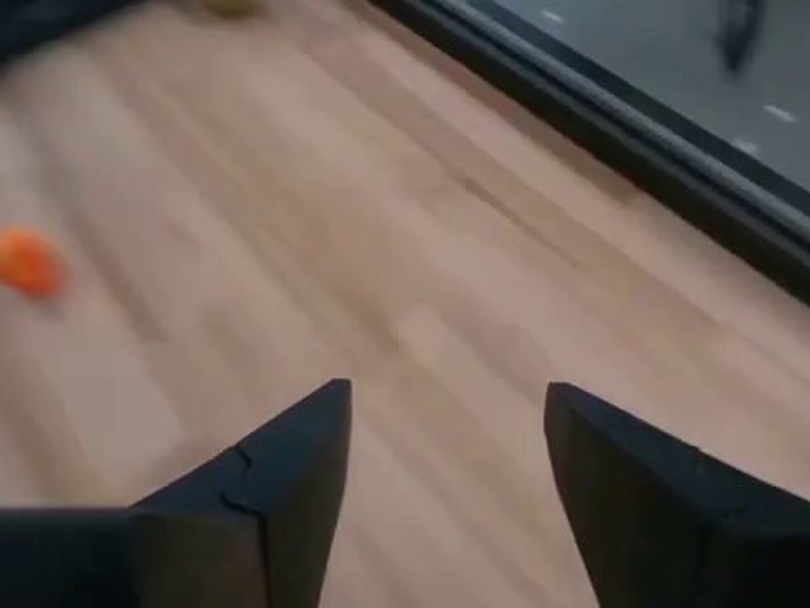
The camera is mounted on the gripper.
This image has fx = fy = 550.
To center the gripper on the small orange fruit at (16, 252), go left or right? Left.
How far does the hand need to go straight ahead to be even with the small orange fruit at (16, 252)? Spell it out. Sixteen centimetres.
